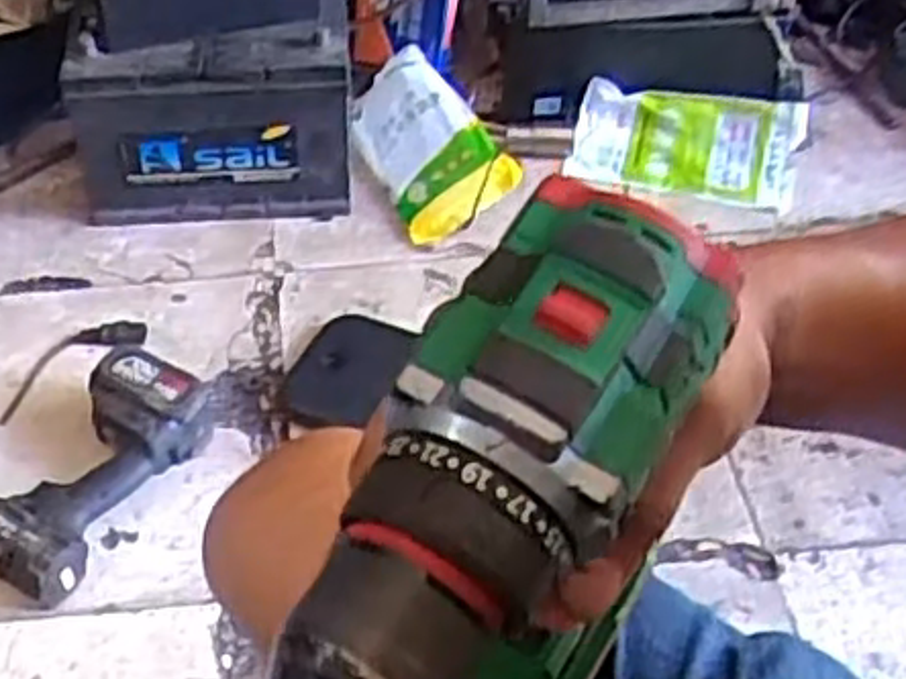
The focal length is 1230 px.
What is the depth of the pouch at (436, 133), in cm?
140.5
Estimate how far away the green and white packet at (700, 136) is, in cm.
142.2
